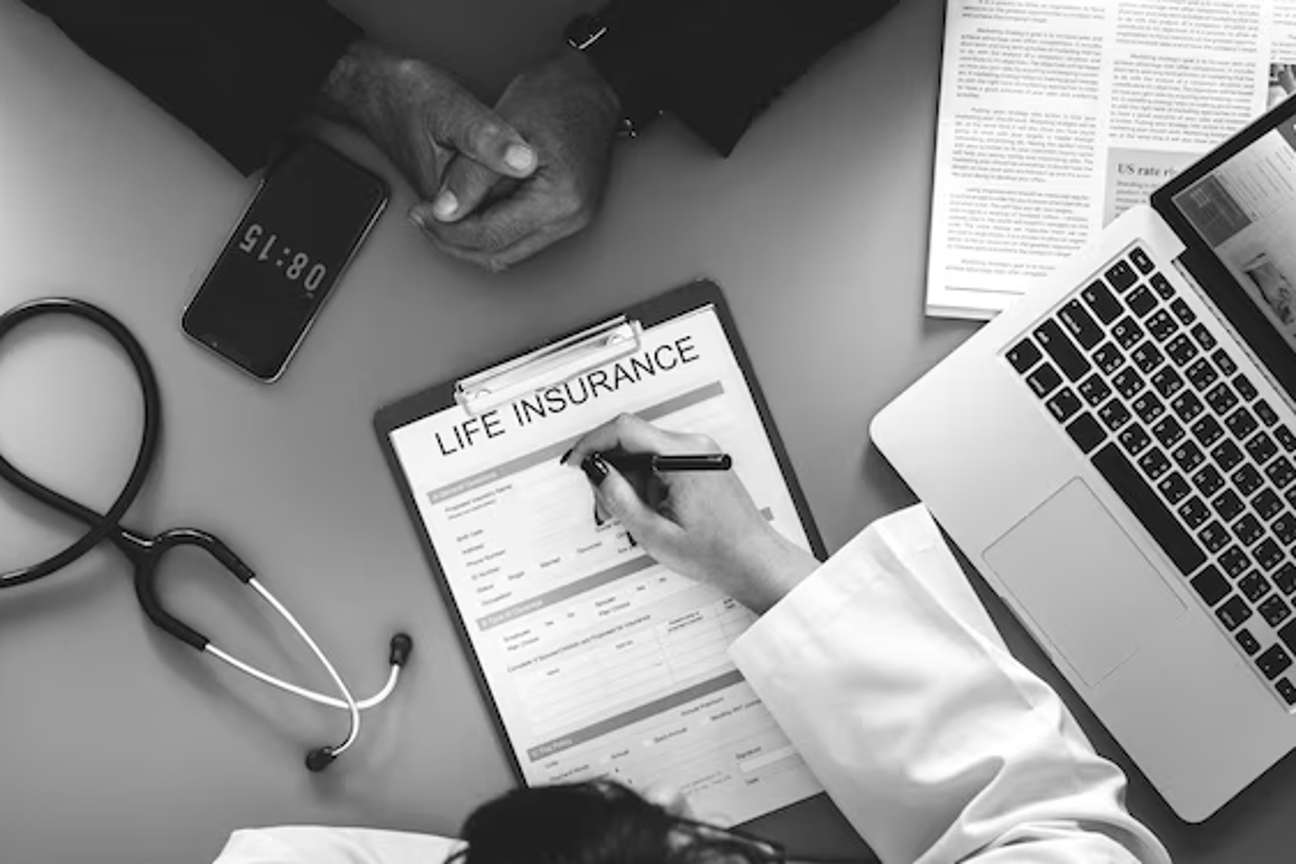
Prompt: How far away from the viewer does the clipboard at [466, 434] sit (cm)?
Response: 118.9 cm

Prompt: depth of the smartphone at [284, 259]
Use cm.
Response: 119.0 cm

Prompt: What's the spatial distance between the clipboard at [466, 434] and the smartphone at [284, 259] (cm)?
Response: 15.3 cm

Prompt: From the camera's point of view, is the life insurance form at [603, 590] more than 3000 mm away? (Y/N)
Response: N

